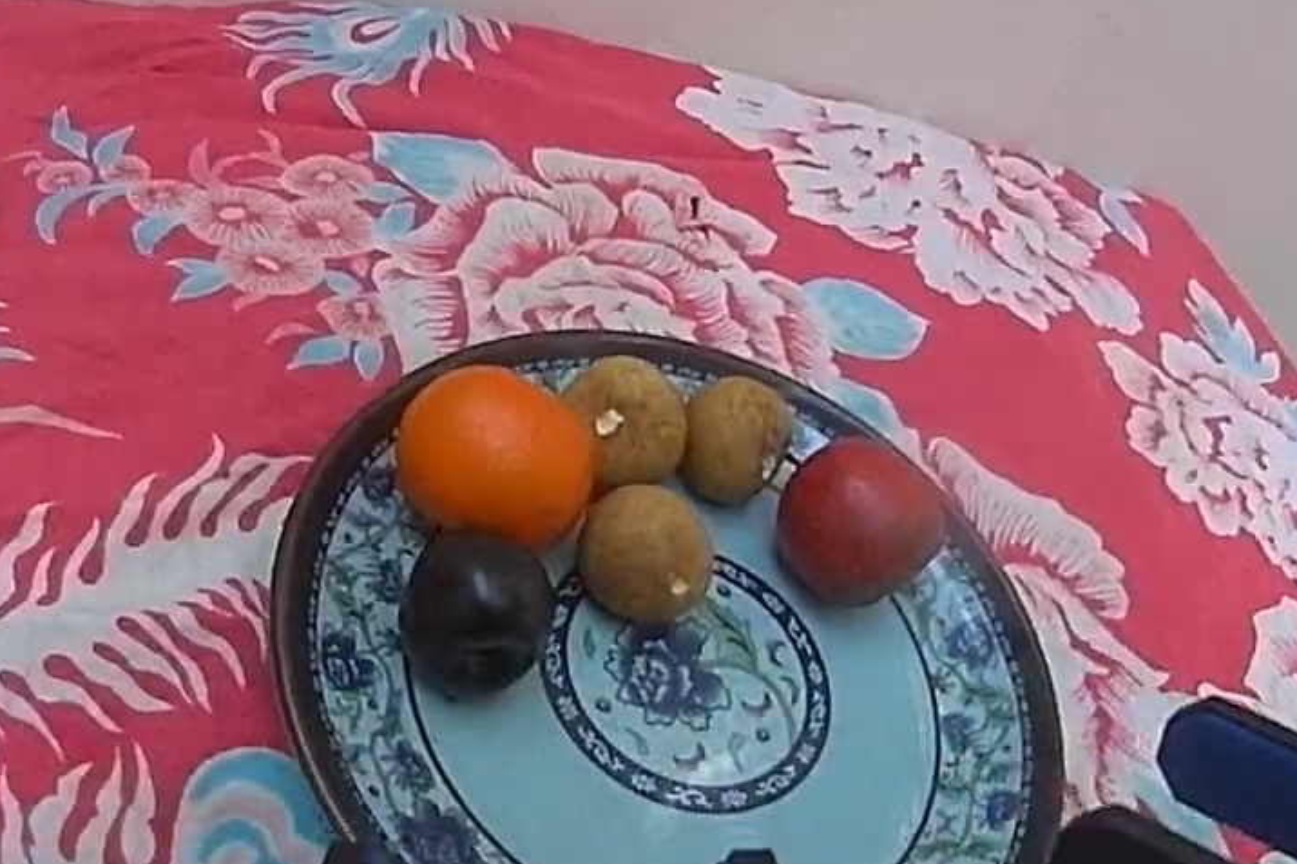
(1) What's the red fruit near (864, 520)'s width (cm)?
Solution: Approx. 3.2 centimeters.
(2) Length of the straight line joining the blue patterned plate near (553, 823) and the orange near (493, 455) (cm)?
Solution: Approx. 6.0 centimeters.
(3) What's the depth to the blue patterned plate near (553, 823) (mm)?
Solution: Approx. 176 millimeters.
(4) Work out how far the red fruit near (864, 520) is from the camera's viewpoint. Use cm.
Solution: Approx. 20.1 centimeters.
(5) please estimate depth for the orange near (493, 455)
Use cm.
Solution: Approx. 17.9 centimeters.
